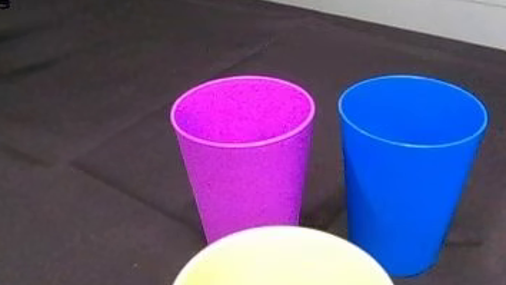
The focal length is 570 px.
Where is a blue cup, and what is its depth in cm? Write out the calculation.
Location: (413, 129)
Edge pixels: (413, 76), (413, 274)
Apparent size = 274 - 76 = 198 px
True size ≈ 9.5 cm
Distance = focal length × true size / apparent size = 570 × 9.5 / 198 = 27.3 cm
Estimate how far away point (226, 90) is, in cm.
27.5
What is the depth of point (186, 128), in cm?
25.8
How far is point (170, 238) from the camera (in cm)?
30.1
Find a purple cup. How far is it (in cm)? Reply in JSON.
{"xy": [245, 126], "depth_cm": 28.7}
